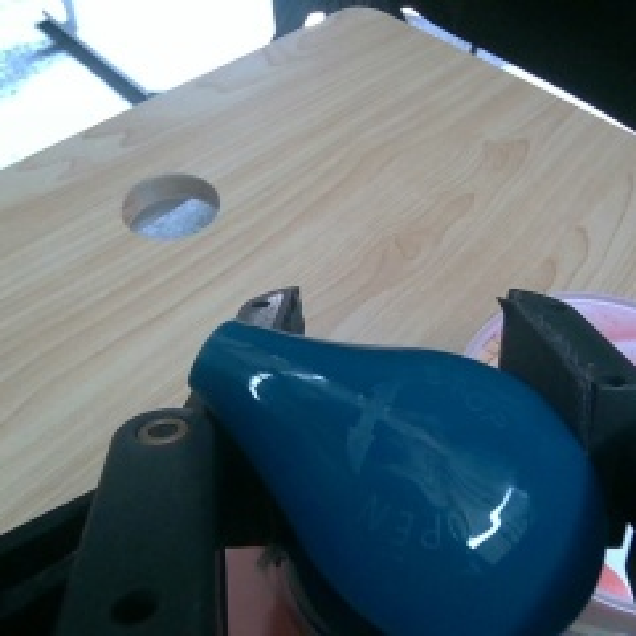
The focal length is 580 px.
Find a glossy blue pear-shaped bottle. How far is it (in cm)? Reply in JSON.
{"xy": [422, 465], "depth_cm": 7.3}
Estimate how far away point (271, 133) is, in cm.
34.0
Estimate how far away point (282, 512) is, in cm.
7.9
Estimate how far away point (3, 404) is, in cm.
22.6
